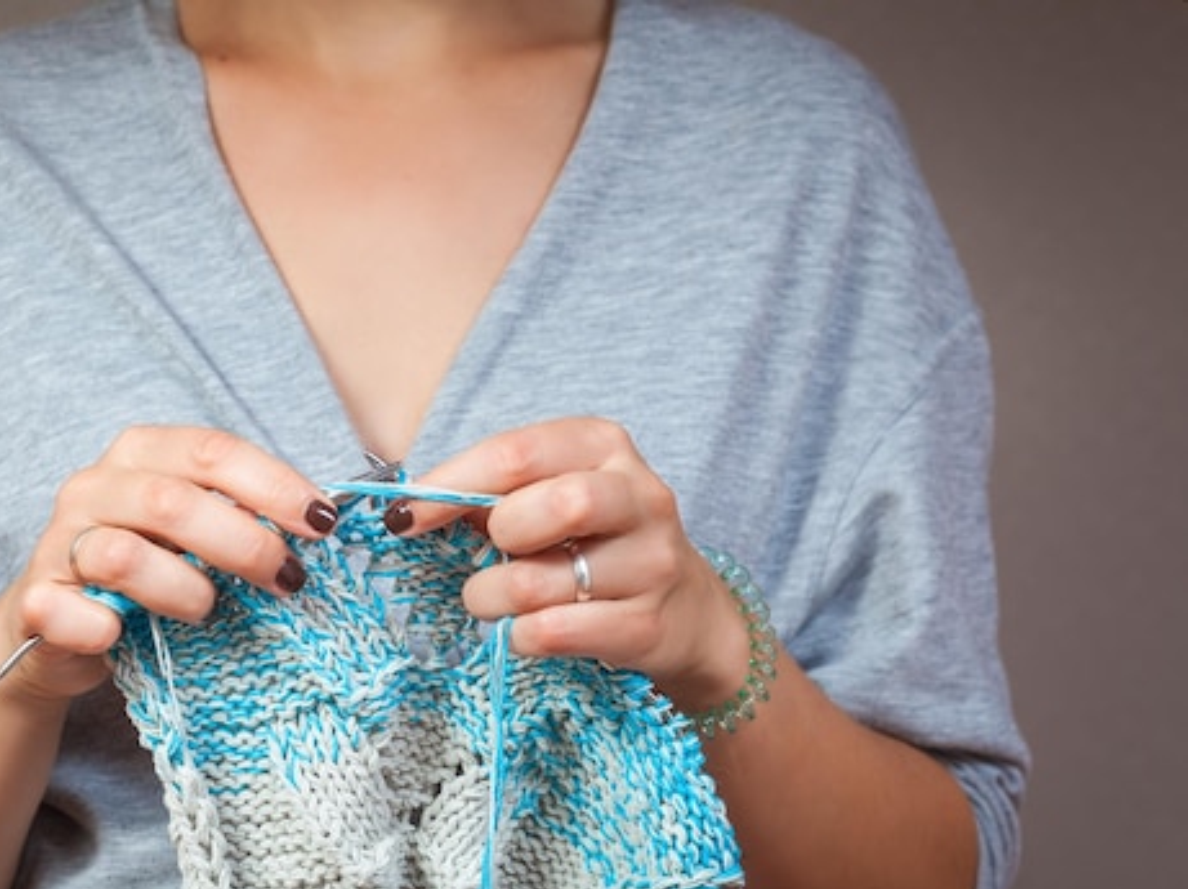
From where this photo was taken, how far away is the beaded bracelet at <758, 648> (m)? 1.053
